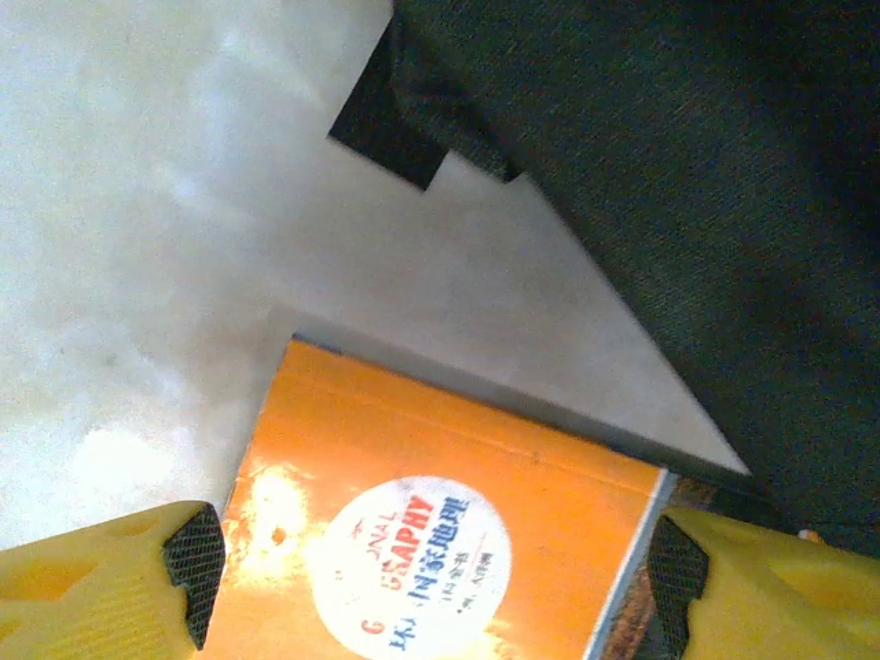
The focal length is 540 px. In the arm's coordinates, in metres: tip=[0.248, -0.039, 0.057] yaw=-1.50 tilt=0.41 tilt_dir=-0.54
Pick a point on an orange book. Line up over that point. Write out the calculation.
Orange book: pixel (407, 521)
Where the gripper would land: (396, 456)
Gap right in the image ≈ 0.004 m
Gap up in the image ≈ -0.017 m
Image right, in the arm's axes = (cos(yaw), sin(yaw)) = (cos(-1.50), sin(-1.50)) = (0.071, -0.997)
Image up, in the arm's axes = (-sin(yaw), cos(yaw)) = (0.997, 0.071)
Move = gap right · image right + gap up · image up = 0.004 · (0.071, -0.997) + (-0.017) · (0.997, 0.071) = (-0.017, -0.005) m
Target = tip + move = (0.248, -0.039) + (-0.017, -0.005) = (0.231, -0.044) m
Length of the move = √((-0.017)² + (-0.005)²) = 0.018 m
Already lined up (within 0.02 m)? 0.018 < 0.02, so yes
